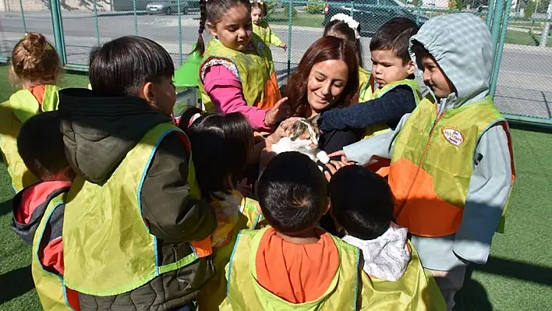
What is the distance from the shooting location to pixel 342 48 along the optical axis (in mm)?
2506

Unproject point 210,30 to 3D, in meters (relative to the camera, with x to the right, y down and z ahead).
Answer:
(-0.42, -0.80, 2.87)

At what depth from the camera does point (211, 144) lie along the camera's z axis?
196cm

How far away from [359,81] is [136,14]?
839cm

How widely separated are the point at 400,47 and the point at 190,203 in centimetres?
155

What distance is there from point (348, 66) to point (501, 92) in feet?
27.8

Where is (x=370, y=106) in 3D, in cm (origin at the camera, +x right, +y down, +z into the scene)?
(51, -27, 243)

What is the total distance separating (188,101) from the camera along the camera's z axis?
450cm

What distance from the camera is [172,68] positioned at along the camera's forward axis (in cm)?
179

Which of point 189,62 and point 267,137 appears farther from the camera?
point 189,62

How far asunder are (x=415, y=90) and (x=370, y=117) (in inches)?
11.8

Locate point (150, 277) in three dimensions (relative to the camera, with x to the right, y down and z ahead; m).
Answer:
(-0.47, 0.46, 1.70)

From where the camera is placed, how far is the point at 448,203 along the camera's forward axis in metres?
2.06

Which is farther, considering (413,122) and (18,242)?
(18,242)

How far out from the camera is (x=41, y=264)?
1950mm

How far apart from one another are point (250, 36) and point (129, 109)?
57.7 inches

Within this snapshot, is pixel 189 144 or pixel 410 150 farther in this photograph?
pixel 410 150

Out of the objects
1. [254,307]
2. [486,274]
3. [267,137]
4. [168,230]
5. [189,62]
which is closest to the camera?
[168,230]

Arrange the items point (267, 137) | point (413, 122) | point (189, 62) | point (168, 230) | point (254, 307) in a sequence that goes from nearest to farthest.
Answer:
point (168, 230)
point (254, 307)
point (413, 122)
point (267, 137)
point (189, 62)

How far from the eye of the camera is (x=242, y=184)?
104 inches

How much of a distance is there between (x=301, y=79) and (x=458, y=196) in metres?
1.12

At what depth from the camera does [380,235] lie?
6.54ft

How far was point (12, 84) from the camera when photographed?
3.42 m
